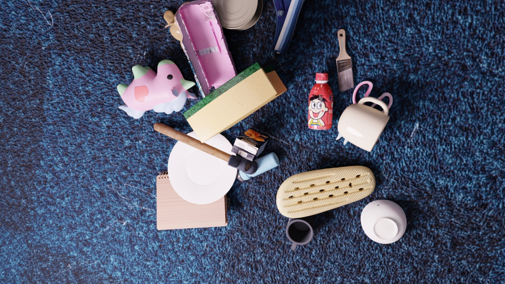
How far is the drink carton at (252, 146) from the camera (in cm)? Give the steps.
Edges: (236, 138), (262, 150)
Real span parallel to the image plane: about 7.5 cm
Span in the image = sqrt((262 - 236)^2 + (150 - 138)^2) = 29 px
Focal length: about 360 px
Depth = focal length * real span / span in the image = 360 * 7.5 / 29 = 93.1 cm
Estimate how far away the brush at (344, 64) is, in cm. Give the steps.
Edges: (340, 29), (346, 90)
Real span parallel to the image plane: about 15.1 cm
Span in the image = sqrt((346 - 340)^2 + (90 - 29)^2) = 61 px
Depth = focal length * real span / span in the image = 360 * 15.1 / 61 = 89.1 cm
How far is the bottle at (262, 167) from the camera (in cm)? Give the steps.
Edges: (237, 176), (278, 157)
Real span parallel to the image plane: about 12.3 cm
Span in the image = sqrt((278 - 237)^2 + (176 - 157)^2) = 45 px
Depth = focal length * real span / span in the image = 360 * 12.3 / 45 = 98.4 cm
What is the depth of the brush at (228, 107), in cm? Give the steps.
Edges: (192, 129), (276, 73)
Real span parallel to the image plane: about 23.7 cm
Span in the image = sqrt((276 - 192)^2 + (129 - 73)^2) = 101 px
Depth = focal length * real span / span in the image = 360 * 23.7 / 101 = 84.5 cm
